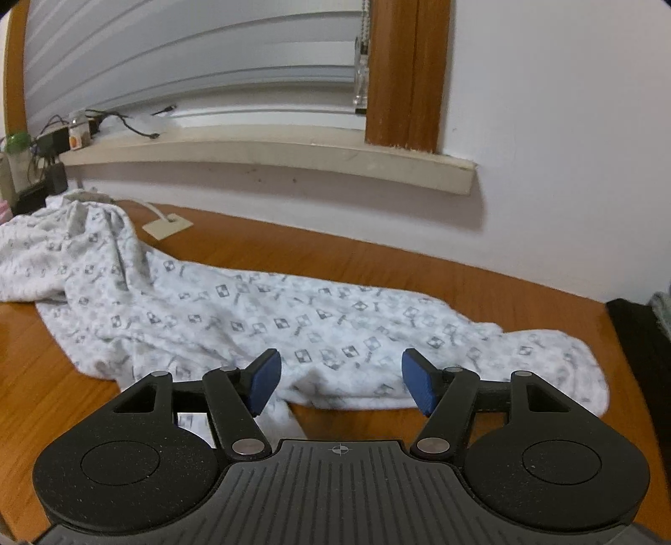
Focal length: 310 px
lens-to-surface at x=529, y=327 distance: 24.2 centimetres
the surface at x=529, y=327 / the surface at x=601, y=386 distance: 9.2 centimetres
farther-by the surface at x=277, y=39 vs the surface at x=109, y=254: 10.6 centimetres
the surface at x=428, y=217 depth value: 32.0 centimetres
the surface at x=432, y=122 distance from lens: 26.3 centimetres
range to the surface at x=240, y=179: 38.4 centimetres
the surface at x=601, y=386 depth (from camera): 16.0 centimetres
